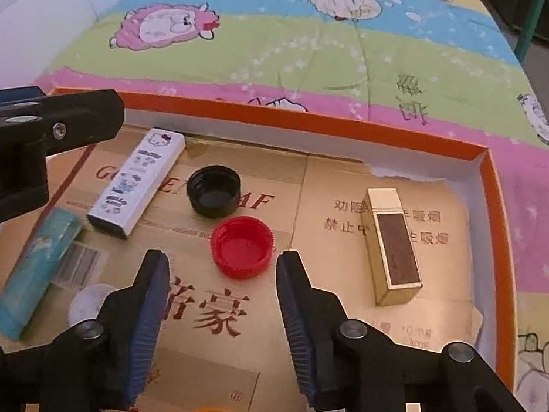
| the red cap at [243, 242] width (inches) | 1.2 |
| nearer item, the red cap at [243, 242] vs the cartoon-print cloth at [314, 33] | red cap |
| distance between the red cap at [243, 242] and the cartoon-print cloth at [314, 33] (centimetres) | 23.4 |
